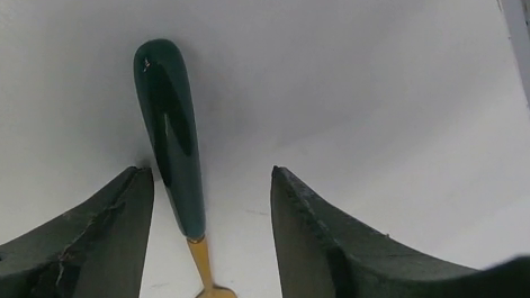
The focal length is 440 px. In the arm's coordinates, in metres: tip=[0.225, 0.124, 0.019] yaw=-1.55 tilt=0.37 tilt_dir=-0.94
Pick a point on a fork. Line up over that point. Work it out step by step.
Fork: at (159, 66)
Where the gripper would land: (205, 167)
Offset right in the image ≈ -0.013 m
Offset up in the image ≈ 0.043 m
Image right, in the arm's axes = (cos(yaw), sin(yaw)) = (cos(-1.55), sin(-1.55)) = (0.021, -1.000)
Image up, in the arm's axes = (-sin(yaw), cos(yaw)) = (1.000, 0.021)
Move = offset right × image right + offset up × image up = -0.013 × (0.021, -1.000) + 0.043 × (1.000, 0.021) = (0.043, 0.014) m
Target = tip + move = (0.225, 0.124) + (0.043, 0.014) = (0.268, 0.138) m
Length of the move = √(0.043² + 0.014²) = 0.045 m
Lined up before moving (within 0.02 m)? 0.045 ≥ 0.02, so no
